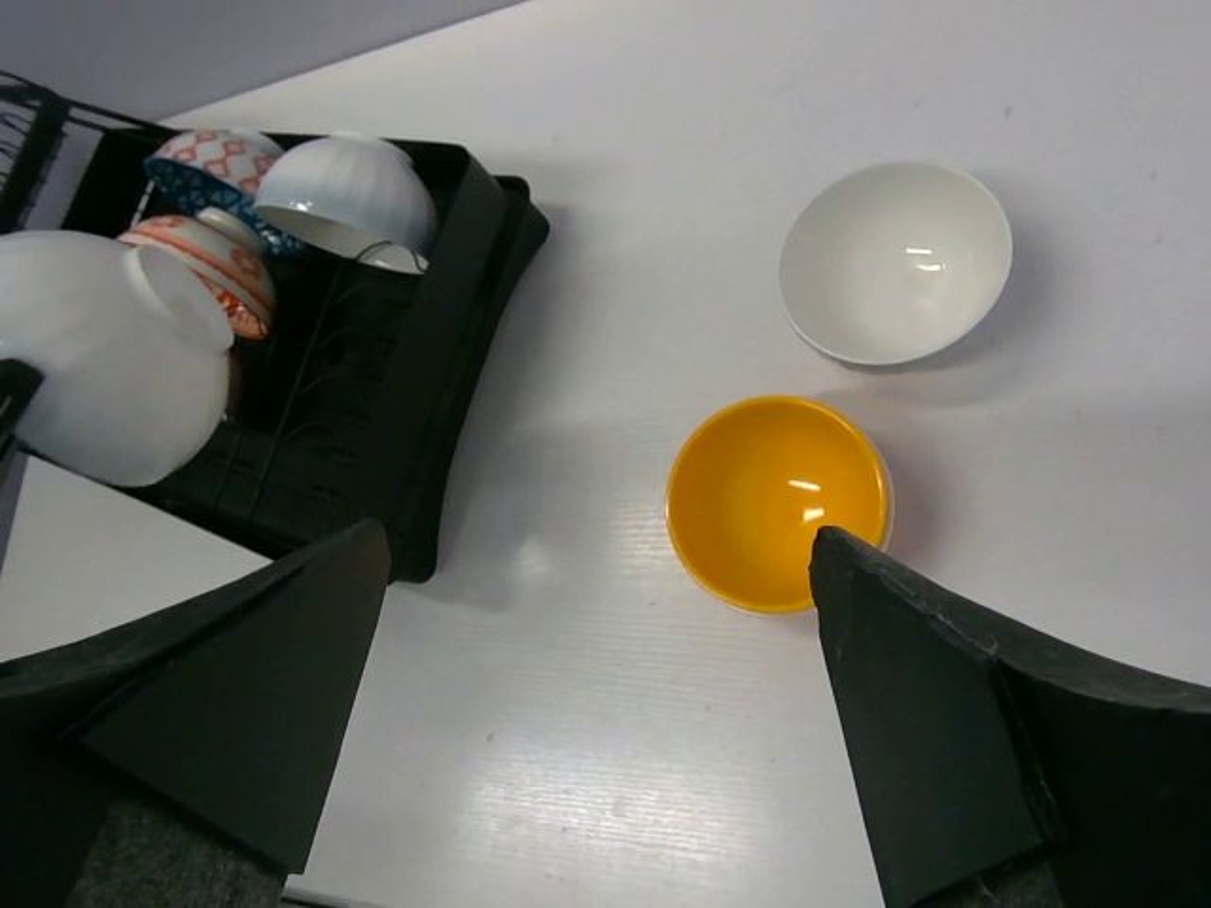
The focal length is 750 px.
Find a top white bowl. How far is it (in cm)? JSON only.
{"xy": [897, 256], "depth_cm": 44.8}
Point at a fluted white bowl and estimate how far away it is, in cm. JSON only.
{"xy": [347, 193], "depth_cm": 44.2}
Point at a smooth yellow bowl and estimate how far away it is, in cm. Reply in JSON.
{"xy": [776, 468], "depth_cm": 41.4}
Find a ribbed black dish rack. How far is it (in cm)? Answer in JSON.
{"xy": [360, 386], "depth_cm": 55.7}
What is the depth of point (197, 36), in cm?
68.9
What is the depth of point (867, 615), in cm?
11.4
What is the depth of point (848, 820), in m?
0.39
